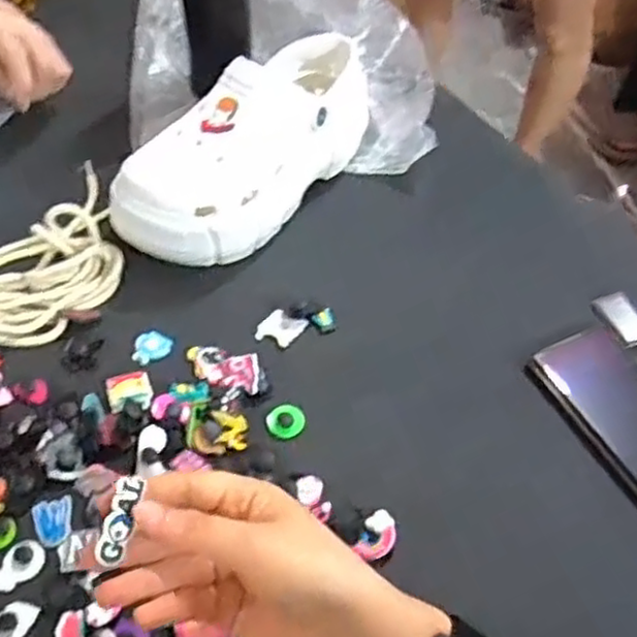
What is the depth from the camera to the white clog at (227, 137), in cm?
57.6
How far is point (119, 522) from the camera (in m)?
0.323
